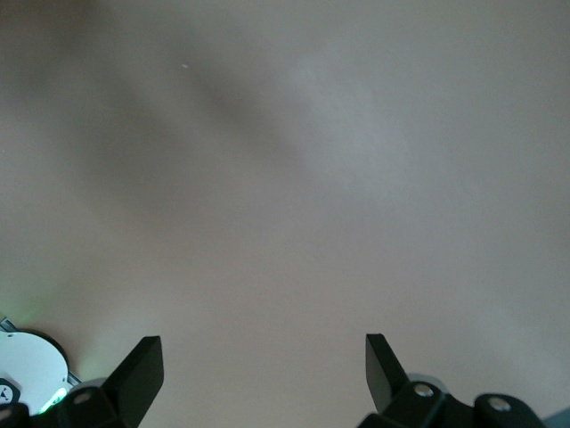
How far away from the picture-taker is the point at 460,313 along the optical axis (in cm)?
57.1

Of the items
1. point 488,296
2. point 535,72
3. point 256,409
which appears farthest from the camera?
point 256,409

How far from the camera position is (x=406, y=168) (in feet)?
1.632

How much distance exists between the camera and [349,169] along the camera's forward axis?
1.649 feet

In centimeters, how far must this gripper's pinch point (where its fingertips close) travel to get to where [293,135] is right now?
37.0

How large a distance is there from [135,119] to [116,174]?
0.300 ft

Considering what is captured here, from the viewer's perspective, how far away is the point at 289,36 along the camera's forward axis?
1.473 ft

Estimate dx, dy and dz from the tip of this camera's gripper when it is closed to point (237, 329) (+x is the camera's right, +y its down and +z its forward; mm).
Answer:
(-77, 140, 439)

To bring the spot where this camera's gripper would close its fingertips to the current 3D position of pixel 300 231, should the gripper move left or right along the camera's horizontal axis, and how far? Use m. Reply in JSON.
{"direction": "right", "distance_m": 0.032}

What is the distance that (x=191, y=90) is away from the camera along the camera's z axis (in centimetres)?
47.7

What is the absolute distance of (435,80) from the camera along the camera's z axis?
45.7cm

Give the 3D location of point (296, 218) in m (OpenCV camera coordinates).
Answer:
(0.014, 0.005, 0.531)

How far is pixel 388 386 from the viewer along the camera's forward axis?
11.4 centimetres

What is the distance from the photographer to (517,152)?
482 mm

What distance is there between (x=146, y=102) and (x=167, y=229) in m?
0.193

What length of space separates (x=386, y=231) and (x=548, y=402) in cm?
46.0

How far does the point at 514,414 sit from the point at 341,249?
1.490 feet

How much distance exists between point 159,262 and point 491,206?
525 millimetres

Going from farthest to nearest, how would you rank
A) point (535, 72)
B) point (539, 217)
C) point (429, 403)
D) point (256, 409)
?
point (256, 409) > point (539, 217) > point (535, 72) > point (429, 403)

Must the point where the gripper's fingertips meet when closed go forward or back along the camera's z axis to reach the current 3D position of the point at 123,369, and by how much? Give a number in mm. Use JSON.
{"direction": "back", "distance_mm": 44}

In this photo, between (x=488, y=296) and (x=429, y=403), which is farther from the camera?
(x=488, y=296)

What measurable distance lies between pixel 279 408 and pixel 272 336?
16.8cm

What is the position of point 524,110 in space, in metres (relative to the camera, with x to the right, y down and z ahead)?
(0.322, -0.143, 0.464)

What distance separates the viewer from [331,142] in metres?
0.491

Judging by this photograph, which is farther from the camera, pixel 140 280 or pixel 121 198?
pixel 140 280

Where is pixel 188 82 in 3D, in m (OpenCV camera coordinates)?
(-0.136, -0.184, 0.474)

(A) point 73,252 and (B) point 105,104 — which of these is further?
(A) point 73,252
